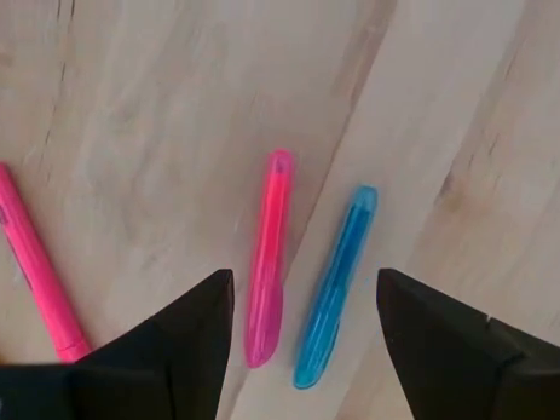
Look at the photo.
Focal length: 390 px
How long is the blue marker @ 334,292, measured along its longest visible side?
89 mm

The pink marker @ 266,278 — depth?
154 mm

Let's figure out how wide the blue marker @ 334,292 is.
12 mm

